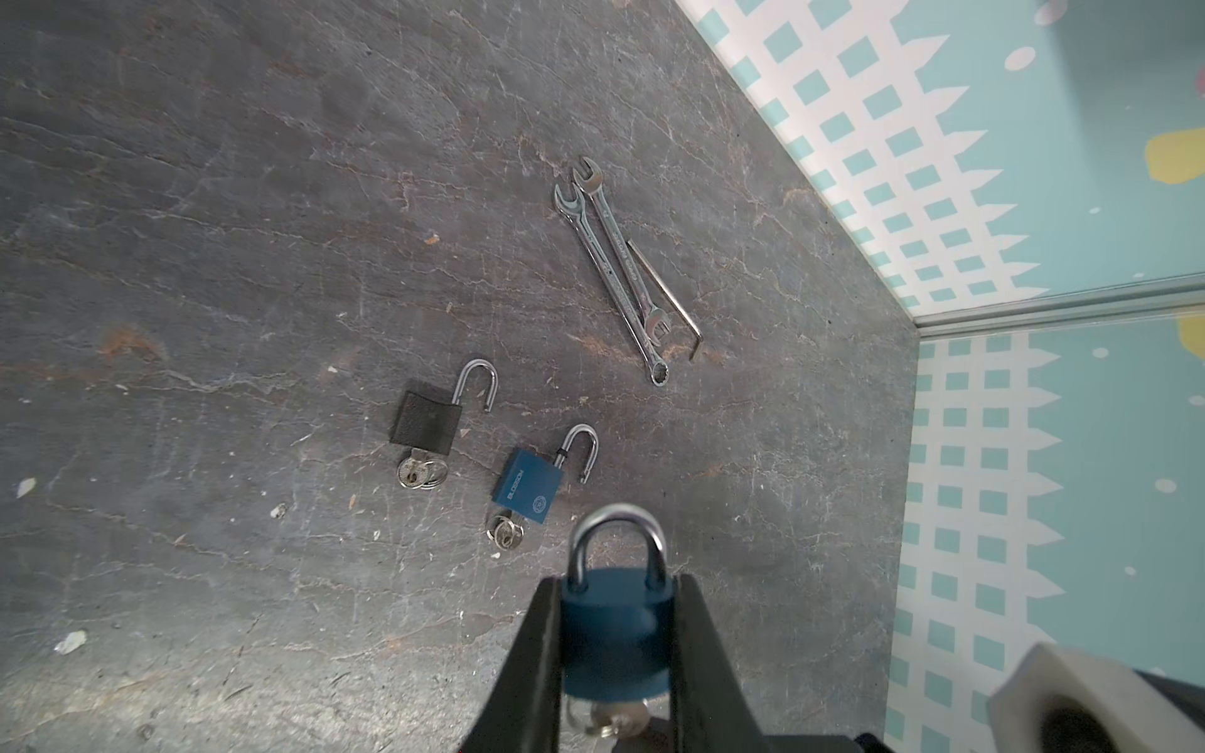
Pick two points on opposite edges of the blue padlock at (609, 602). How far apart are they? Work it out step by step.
Physical size ≈ 2.2 cm
Edges: (562, 602), (673, 602)
Apparent size = 673 − 562 = 111 px
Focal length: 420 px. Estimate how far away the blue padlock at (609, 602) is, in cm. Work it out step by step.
Distance from the camera = focal length × physical size / apparent size = 420 × 2.2 / 111 = 8.3 cm
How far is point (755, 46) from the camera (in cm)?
46.4
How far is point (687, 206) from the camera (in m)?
0.397
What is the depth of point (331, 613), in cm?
21.5
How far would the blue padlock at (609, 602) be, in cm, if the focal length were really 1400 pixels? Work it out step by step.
Distance from the camera = focal length × physical size / apparent size = 1400 × 2.2 / 111 = 27.7 cm
